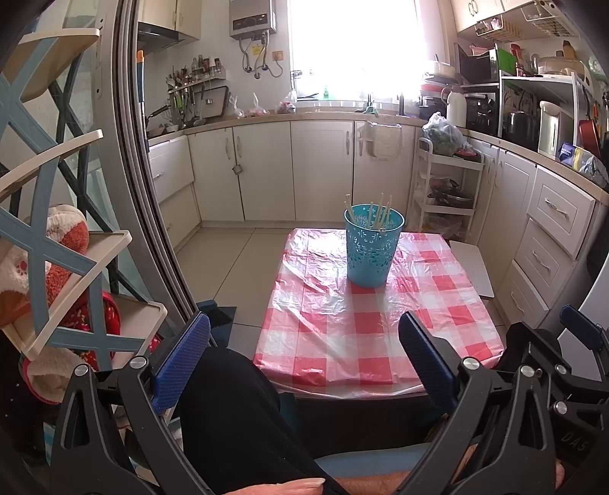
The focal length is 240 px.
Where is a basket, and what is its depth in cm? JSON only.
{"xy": [371, 249], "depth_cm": 45.8}
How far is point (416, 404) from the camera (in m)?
0.603
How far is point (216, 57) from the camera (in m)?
1.380
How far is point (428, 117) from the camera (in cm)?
133.9
